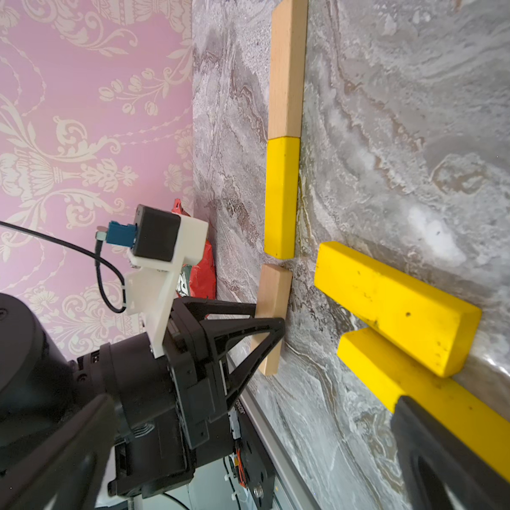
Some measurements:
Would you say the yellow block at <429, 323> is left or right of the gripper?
Right!
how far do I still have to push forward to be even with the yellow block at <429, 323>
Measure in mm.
36 mm more.
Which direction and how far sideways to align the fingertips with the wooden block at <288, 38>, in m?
0.026 m to the right, roughly.
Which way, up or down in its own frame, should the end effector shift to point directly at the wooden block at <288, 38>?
The gripper should go up.
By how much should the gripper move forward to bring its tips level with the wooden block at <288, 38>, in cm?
Around 18.6 cm forward.
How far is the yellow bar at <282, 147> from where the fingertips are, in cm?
Distance is 17.9 cm.
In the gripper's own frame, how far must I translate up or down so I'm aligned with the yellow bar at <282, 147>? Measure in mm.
You'd move 55 mm up.
